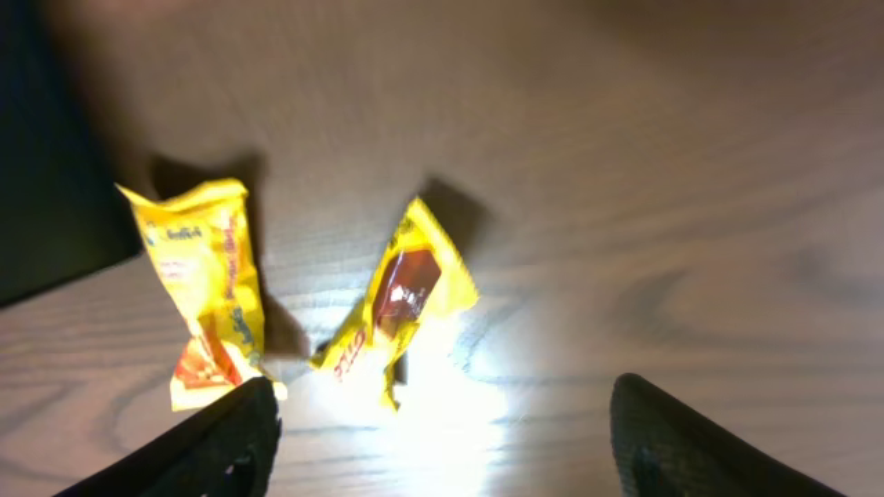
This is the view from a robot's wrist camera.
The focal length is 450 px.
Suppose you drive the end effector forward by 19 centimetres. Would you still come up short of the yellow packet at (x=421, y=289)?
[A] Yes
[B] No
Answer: B
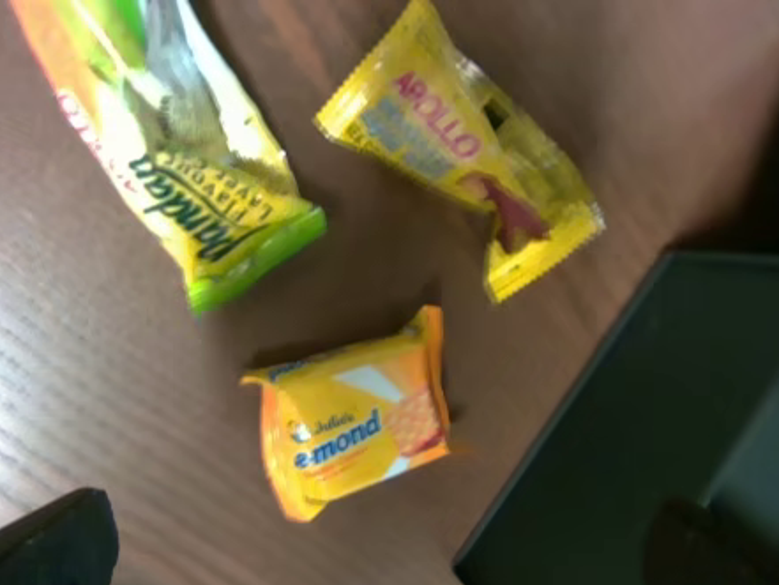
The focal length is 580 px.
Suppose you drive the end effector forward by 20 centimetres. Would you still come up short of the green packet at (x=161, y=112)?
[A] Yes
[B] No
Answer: B
